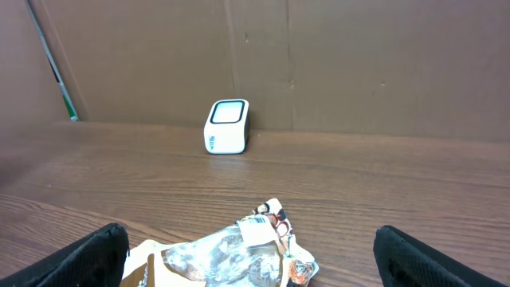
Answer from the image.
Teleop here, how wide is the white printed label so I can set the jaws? 3.7 centimeters
